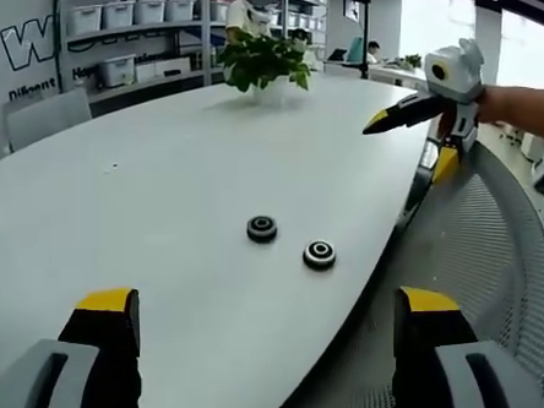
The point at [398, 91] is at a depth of 142.8 centimetres.
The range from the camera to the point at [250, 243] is 36.8 centimetres.
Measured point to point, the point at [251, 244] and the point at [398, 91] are 156.9 centimetres apart.
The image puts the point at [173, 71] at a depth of 234.5 centimetres.
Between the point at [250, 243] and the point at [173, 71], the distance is 264.5 centimetres.
